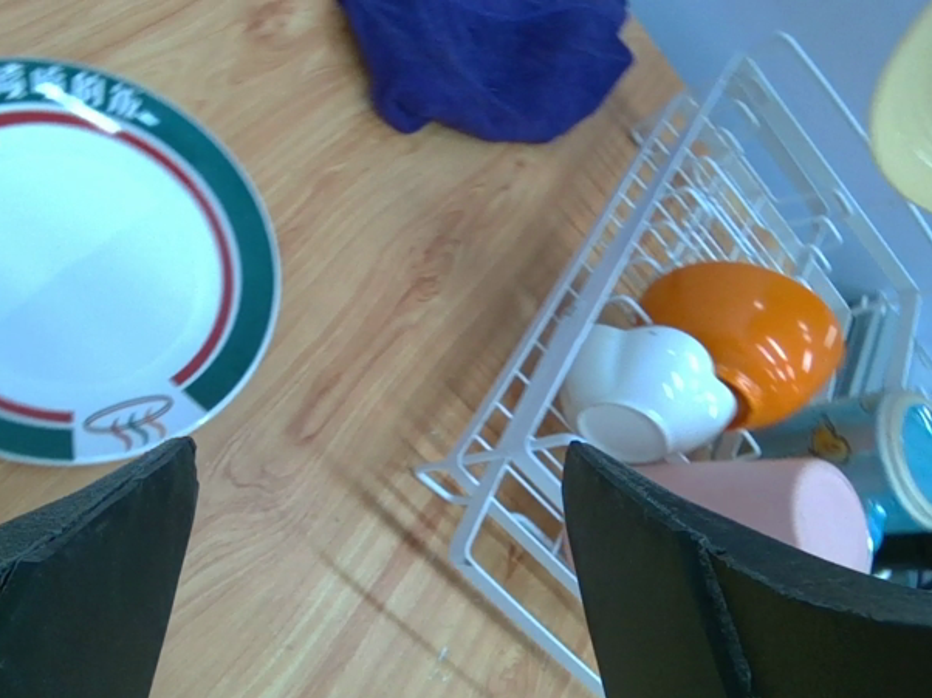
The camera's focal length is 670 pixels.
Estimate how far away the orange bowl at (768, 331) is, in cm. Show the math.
Actual size ≈ 9.9 cm
Opposite edges: (703, 263), (805, 403)
Apparent size = √((805 − 703)² + (403 − 263)²) = 173 px
Distance = focal length × actual size ÷ apparent size = 670 × 9.9 ÷ 173 = 38.3 cm
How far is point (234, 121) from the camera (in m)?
0.40
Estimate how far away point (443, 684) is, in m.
0.38
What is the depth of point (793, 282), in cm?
35.8
